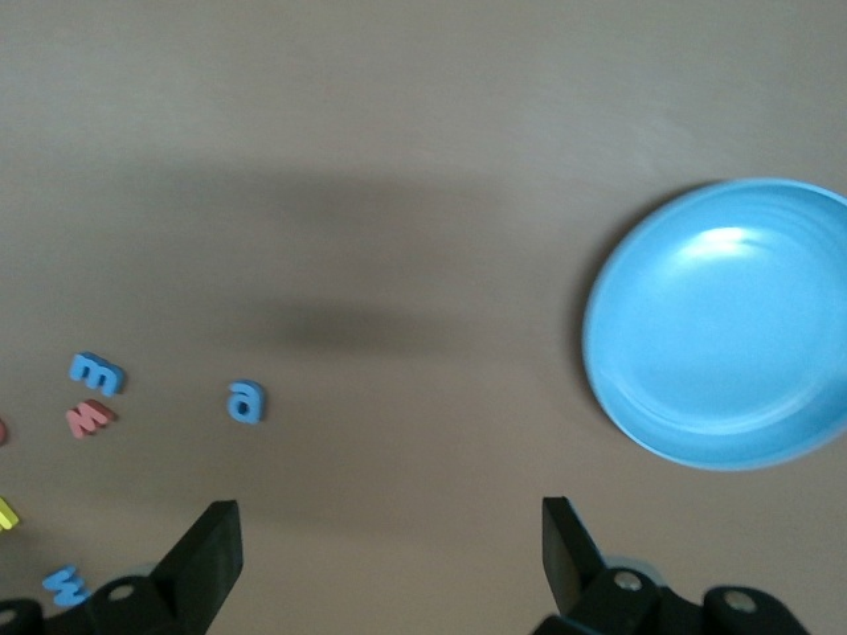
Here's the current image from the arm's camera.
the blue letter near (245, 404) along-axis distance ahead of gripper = 0.237 m.
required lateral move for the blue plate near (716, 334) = Right.
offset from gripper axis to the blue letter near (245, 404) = Left: 0.129 m; down: 0.034 m.
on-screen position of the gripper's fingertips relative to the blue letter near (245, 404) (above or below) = Below.
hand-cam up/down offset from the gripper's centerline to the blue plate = Up: 0.028 m.
